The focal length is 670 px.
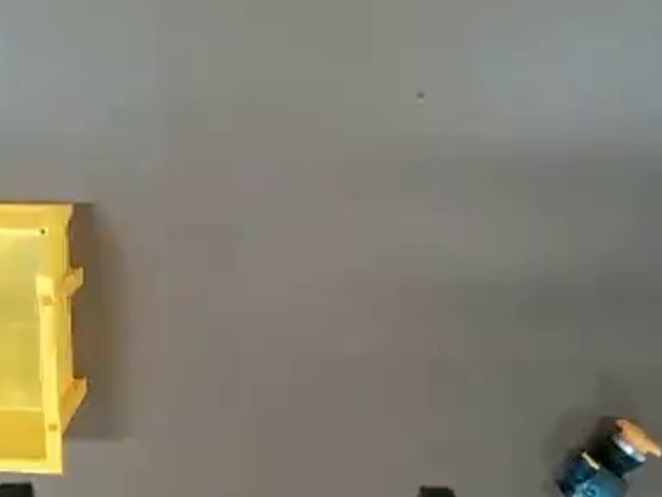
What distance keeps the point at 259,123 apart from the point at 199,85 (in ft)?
0.163

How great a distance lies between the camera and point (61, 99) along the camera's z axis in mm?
458

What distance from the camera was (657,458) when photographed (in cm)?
56.9

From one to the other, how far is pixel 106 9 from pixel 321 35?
0.487 ft

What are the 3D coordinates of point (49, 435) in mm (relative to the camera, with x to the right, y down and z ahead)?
(-192, 128, 433)

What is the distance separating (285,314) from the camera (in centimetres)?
50.9

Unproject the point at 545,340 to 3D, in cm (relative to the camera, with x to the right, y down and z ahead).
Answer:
(16.6, 7.3, 53.6)

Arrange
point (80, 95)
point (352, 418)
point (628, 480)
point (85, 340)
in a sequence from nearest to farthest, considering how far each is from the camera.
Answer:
1. point (80, 95)
2. point (85, 340)
3. point (352, 418)
4. point (628, 480)

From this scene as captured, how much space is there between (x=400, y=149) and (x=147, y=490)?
337 mm

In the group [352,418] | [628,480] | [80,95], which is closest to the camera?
[80,95]

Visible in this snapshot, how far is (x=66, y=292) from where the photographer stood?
449 millimetres

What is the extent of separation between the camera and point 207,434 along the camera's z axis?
1.712ft

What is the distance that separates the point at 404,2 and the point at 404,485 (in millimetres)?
372

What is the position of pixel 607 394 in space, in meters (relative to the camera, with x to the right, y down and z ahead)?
(0.220, 0.117, 0.552)

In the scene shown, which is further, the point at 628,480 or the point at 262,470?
the point at 628,480

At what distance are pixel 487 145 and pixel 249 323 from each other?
21.8 cm

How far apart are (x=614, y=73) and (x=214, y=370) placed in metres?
0.363

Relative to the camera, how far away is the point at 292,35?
1.535 ft

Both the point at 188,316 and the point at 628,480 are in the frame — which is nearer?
the point at 188,316

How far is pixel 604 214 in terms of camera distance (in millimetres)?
519

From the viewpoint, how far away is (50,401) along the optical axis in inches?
16.85

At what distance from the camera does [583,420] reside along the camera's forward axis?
1.820 ft

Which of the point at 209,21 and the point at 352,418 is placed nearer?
the point at 209,21
